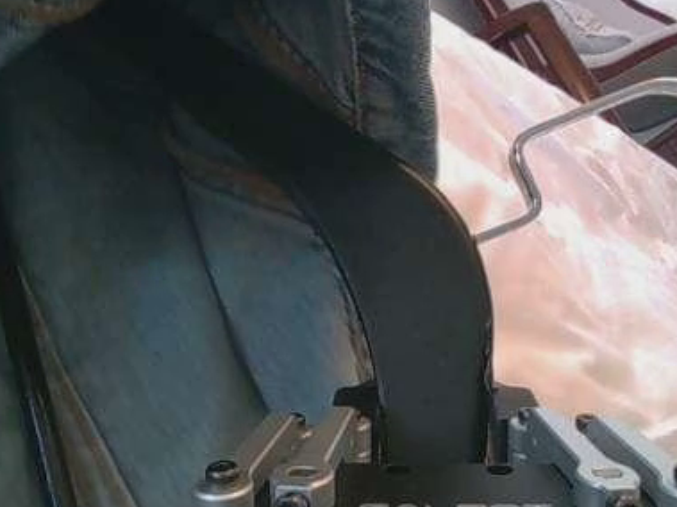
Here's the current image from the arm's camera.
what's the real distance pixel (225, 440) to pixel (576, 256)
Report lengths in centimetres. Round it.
43 cm
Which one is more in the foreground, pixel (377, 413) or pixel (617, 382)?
Pixel (377, 413)
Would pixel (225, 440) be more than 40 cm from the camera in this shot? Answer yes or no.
No
